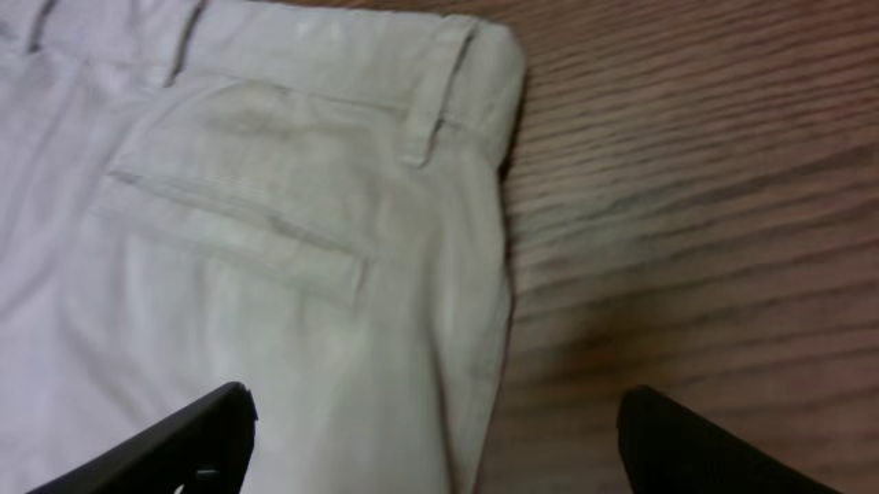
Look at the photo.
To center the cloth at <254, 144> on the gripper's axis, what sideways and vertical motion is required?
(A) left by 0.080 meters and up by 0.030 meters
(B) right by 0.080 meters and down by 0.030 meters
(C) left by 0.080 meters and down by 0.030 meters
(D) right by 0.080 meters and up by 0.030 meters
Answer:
A
